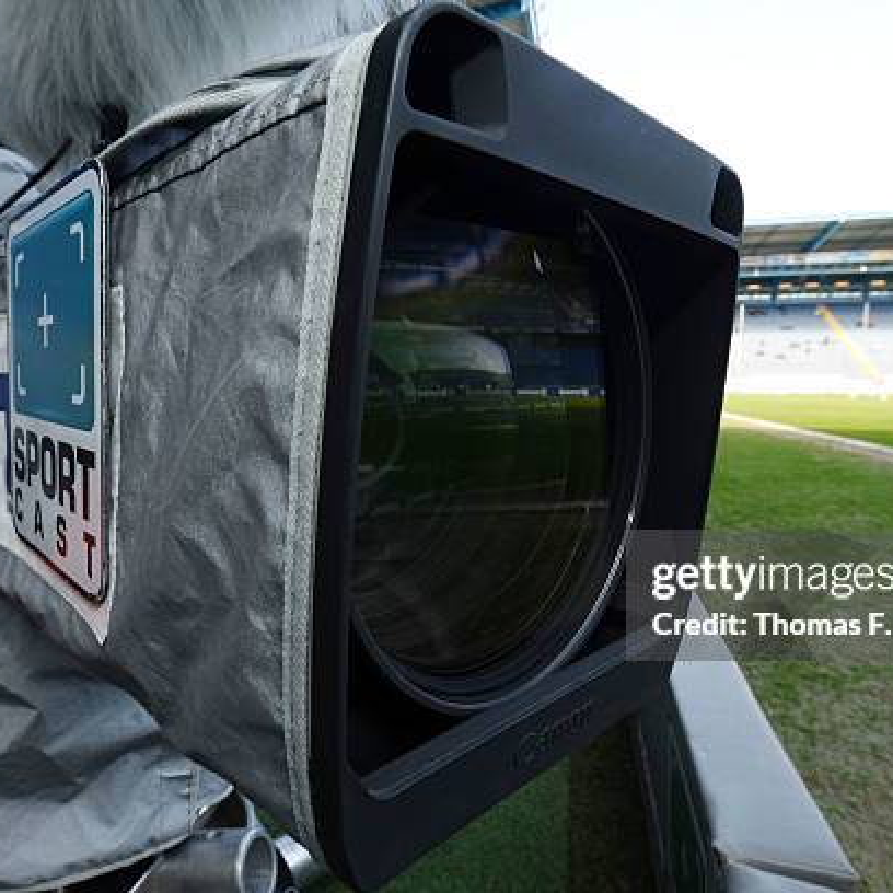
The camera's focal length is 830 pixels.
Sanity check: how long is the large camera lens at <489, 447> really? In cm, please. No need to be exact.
Around 22 centimetres.
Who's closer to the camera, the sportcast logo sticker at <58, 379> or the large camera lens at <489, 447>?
The sportcast logo sticker.
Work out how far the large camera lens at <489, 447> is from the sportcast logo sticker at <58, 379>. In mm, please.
Around 182 millimetres.
